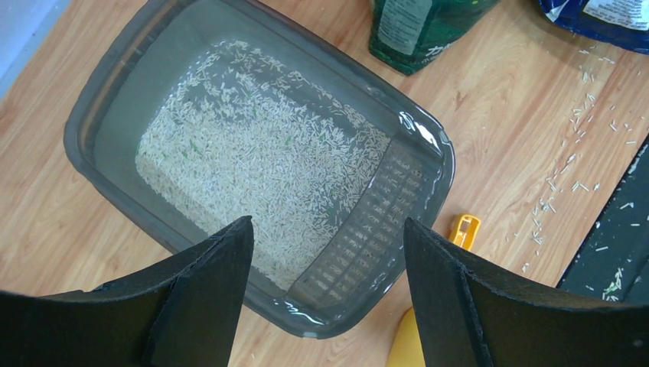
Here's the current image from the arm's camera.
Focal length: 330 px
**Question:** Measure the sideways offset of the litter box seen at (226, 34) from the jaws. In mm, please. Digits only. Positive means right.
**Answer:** -127

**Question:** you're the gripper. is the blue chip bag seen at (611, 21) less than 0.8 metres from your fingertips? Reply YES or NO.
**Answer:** YES

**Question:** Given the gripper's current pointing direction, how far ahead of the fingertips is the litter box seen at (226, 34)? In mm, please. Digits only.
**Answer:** 314

